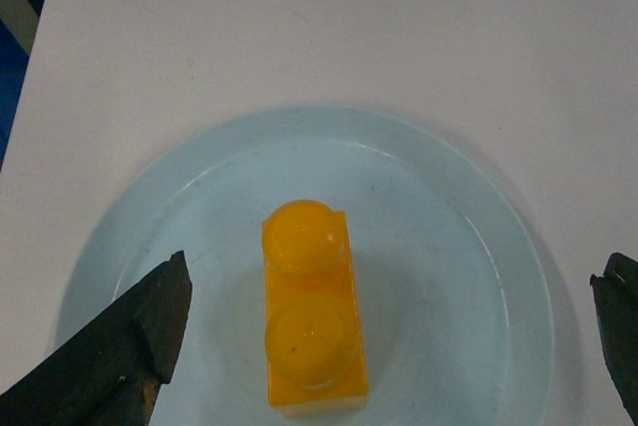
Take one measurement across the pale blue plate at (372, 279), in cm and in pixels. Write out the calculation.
True span ~ 18.4 cm
Opposite edges: (70, 279), (543, 279)
Span in pixels = 543 - 70 = 473 px
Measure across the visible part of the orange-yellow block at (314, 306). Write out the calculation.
True span ~ 2.7 cm
Opposite edges: (267, 311), (357, 302)
Span in pixels = sqrt((357 - 267)**2 + (311 - 302)**2) = 90 px
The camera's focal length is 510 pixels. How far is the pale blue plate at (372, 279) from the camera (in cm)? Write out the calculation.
Distance from the camera = focal length * true span / span in pixels = 510 * 18.4 / 473 = 19.8 cm
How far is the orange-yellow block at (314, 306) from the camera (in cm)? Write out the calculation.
Distance from the camera = focal length * true span / span in pixels = 510 * 2.7 / 90 = 15.3 cm
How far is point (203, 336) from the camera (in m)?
0.192
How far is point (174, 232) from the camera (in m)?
0.217
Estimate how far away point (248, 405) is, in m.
0.178
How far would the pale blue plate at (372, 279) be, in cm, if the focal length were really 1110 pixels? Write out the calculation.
Distance from the camera = focal length * true span / span in pixels = 1110 * 18.4 / 473 = 43.2 cm
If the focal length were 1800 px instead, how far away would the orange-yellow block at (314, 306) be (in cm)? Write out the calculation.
Distance from the camera = focal length * true span / span in pixels = 1800 * 2.7 / 90 = 54.0 cm
